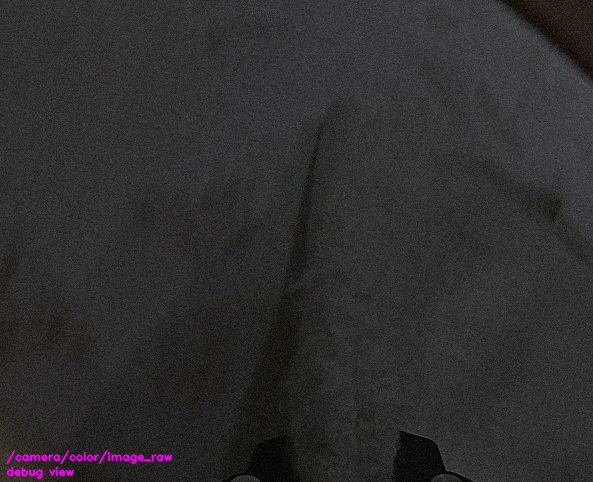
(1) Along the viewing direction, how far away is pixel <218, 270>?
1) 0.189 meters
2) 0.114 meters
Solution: 1
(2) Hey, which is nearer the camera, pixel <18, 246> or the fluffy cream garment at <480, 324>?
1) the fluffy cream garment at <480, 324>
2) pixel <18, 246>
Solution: 2
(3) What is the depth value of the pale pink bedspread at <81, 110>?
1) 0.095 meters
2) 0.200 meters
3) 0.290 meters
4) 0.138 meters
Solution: 2
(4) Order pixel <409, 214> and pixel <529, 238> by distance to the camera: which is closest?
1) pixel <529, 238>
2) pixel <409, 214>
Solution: 2
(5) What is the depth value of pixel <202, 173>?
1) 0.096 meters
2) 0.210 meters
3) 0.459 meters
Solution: 2
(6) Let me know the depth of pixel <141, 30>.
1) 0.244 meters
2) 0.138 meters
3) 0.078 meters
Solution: 1
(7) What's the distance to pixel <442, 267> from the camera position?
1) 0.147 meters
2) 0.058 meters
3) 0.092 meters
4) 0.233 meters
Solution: 4
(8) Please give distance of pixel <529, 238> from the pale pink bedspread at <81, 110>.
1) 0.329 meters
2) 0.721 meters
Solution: 1
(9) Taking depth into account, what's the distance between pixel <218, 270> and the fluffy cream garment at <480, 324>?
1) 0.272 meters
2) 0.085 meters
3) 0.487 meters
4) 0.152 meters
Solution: 4
